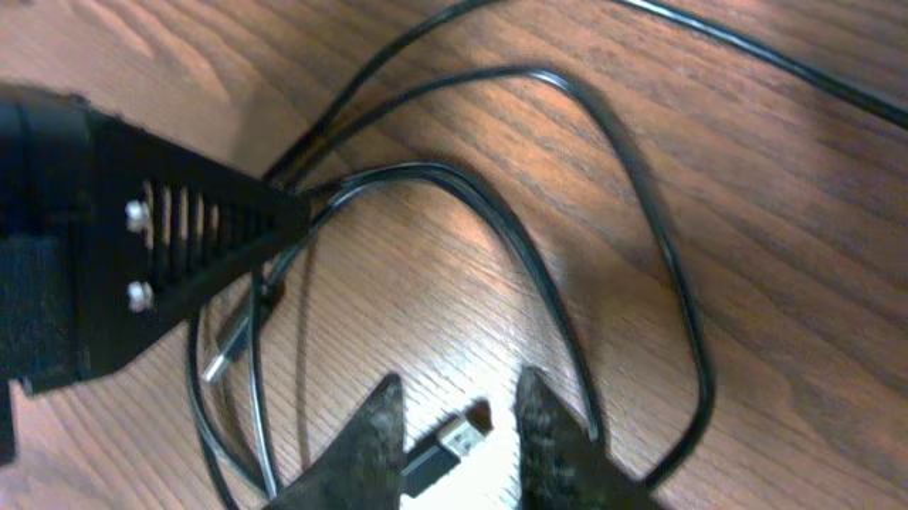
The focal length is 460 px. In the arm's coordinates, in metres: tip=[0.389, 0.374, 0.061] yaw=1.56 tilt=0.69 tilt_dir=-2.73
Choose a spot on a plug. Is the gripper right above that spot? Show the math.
Plug: pixel (454, 437)
Where the gripper would land: (510, 390)
Offset right in the image: about -0.020 m
Offset up in the image: about -0.016 m
Image right, in the arm's axes = (cos(yaw), sin(yaw)) = (cos(1.56), sin(1.56)) = (0.011, 1.000)
Image up, in the arm's axes = (-sin(yaw), cos(yaw)) = (-1.000, 0.011)
Move = offset right * image right + offset up * image up = -0.020 * (0.011, 1.000) + (-0.016) * (-1.000, 0.011) = (0.016, -0.020) m
Target = tip + move = (0.389, 0.374) + (0.016, -0.020) = (0.405, 0.354) m
Distance to move = sqrt(0.016^2 + (-0.020)^2) = 0.026 m
Lined up (within 0.02 m)? 0.026 >= 0.02, so no
